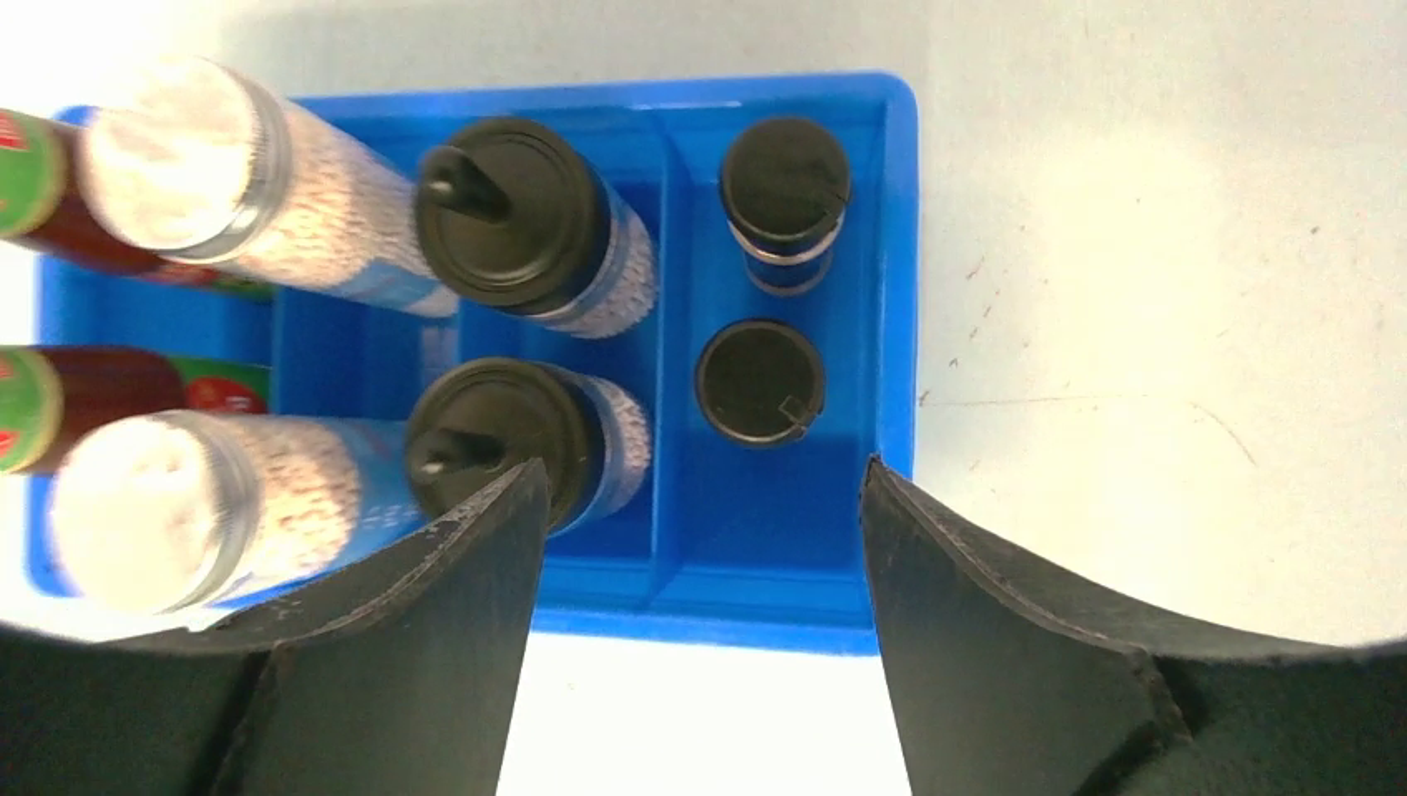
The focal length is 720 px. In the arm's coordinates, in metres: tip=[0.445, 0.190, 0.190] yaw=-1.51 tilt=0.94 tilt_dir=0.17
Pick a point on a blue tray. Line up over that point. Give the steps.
Blue tray: pixel (725, 564)
Spot straight below the gripper: (765, 451)
Error right in the picture ≈ -0.017 m
Error up in the picture ≈ -0.051 m
Picture right, in the arm's axes = (cos(yaw), sin(yaw)) = (cos(-1.51), sin(-1.51)) = (0.061, -0.998)
Picture up, in the arm's axes = (-sin(yaw), cos(yaw)) = (0.998, 0.061)
Move = error right × picture right + error up × picture up = -0.017 × (0.061, -0.998) + (-0.051) × (0.998, 0.061) = (-0.052, 0.014) m
Target = tip + move = (0.445, 0.190) + (-0.052, 0.014) = (0.393, 0.204) m
Distance to move = √((-0.052)² + 0.014²) = 0.054 m
Lined up before moving (within 0.02 m)? 0.054 ≥ 0.02, so no
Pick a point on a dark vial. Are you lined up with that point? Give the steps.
Dark vial: pixel (783, 174)
Spot straight below the gripper: (765, 451)
Error right in the picture ≈ 0.014 m
Error up in the picture ≈ 0.088 m
Picture right, in the arm's axes = (cos(yaw), sin(yaw)) = (cos(-1.51), sin(-1.51)) = (0.061, -0.998)
Picture up, in the arm's axes = (-sin(yaw), cos(yaw)) = (0.998, 0.061)
Move = error right × picture right + error up × picture up = 0.014 × (0.061, -0.998) + 0.088 × (0.998, 0.061) = (0.089, -0.009) m
Target = tip + move = (0.445, 0.190) + (0.089, -0.009) = (0.534, 0.181) m
Distance to move = √(0.089² + (-0.009)²) = 0.089 m
Lined up (within 0.02 m)? 0.089 ≥ 0.02, so no
